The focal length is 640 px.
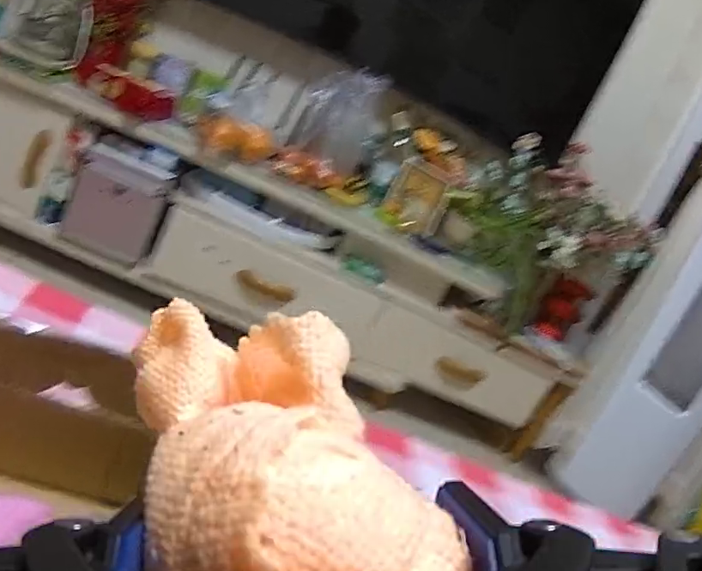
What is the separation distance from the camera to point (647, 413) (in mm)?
1533

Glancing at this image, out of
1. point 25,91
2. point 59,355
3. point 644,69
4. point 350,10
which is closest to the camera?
point 59,355

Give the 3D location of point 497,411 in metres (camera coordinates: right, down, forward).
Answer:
(0.386, 0.325, 1.627)

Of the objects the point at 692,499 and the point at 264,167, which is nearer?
the point at 264,167

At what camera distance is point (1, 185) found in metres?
1.31

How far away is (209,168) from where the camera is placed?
4.403ft

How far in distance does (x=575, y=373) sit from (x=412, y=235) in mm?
578

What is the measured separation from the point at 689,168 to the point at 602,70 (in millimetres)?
413

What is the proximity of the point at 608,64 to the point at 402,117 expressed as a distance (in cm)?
60.1

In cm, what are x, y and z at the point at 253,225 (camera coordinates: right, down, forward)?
(-21.4, -13.4, 140.5)

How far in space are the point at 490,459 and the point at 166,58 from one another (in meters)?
1.29

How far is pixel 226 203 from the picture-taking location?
1.40 metres

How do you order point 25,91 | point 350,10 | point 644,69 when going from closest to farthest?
point 25,91 → point 350,10 → point 644,69

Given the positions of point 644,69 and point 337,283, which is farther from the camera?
point 644,69

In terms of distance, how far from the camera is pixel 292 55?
1.55 meters

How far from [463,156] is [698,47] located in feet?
2.74

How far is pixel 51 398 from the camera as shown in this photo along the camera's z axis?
0.29 metres

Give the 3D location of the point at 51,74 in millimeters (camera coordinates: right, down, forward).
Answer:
(-665, -491, 1279)

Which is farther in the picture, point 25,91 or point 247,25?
point 247,25

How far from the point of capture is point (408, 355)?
1535 millimetres

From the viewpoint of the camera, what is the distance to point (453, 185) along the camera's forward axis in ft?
5.28

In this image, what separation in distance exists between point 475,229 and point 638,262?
18.31 inches

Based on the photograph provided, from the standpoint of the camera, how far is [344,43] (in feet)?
4.96
